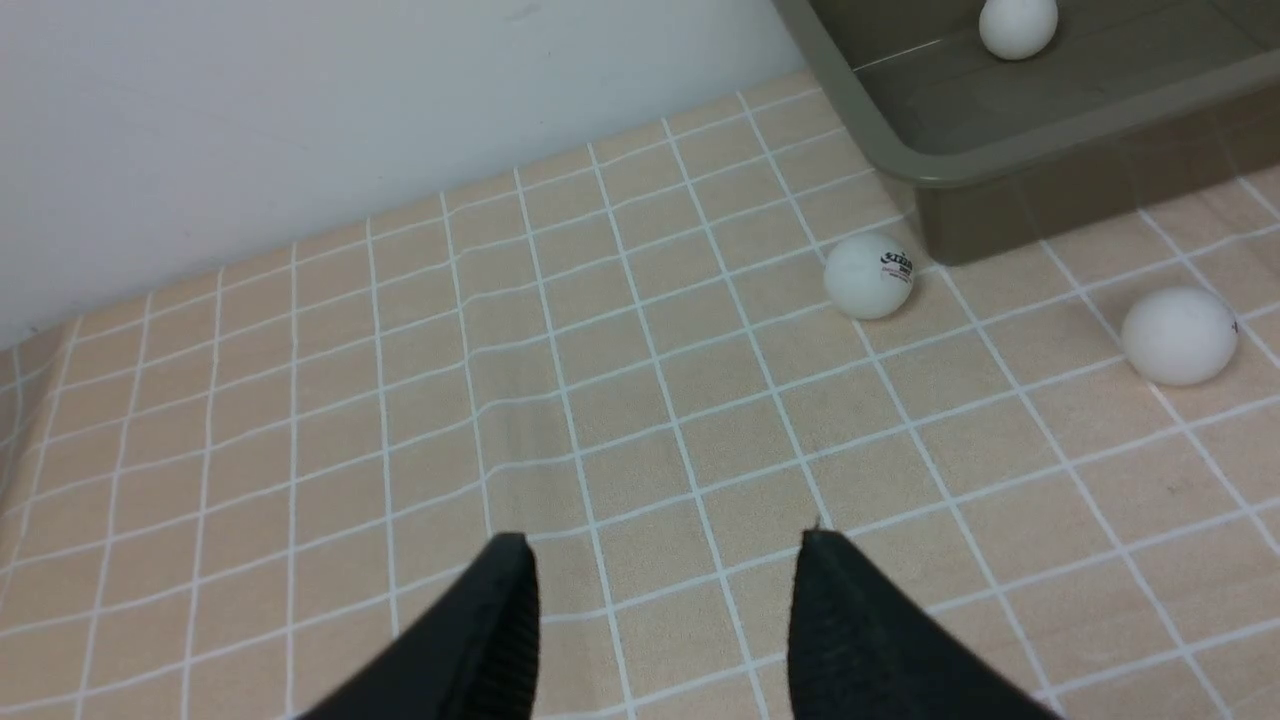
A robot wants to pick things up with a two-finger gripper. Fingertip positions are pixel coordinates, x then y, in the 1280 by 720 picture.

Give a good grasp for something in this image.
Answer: [[1073, 372], [1261, 324]]

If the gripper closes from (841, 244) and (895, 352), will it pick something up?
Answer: Yes

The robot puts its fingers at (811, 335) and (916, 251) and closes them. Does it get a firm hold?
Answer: No

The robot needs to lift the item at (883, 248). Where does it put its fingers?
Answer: [[829, 243], [897, 358]]

